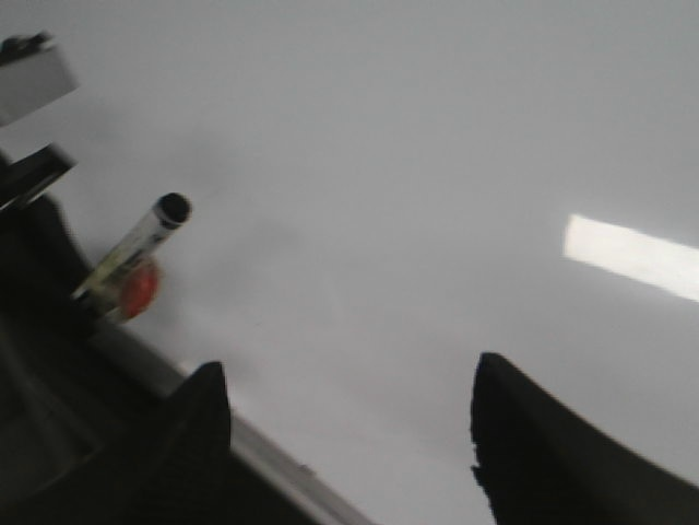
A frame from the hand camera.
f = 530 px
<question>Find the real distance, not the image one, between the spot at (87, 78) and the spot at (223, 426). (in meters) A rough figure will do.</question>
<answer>0.51 m</answer>
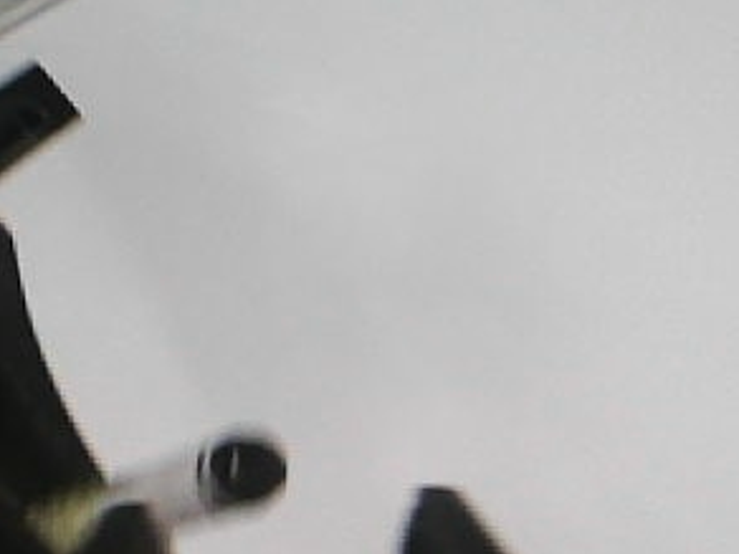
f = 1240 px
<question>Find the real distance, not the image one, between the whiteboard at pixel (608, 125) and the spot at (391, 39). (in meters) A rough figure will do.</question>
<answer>0.12 m</answer>
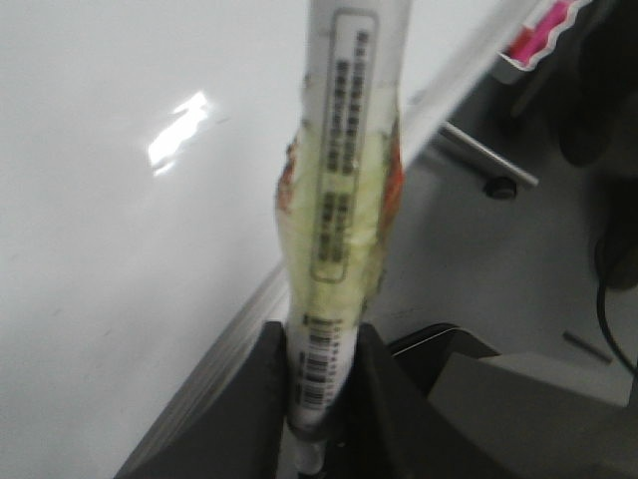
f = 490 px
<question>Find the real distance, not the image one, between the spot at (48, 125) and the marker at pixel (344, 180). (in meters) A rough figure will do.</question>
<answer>0.11 m</answer>
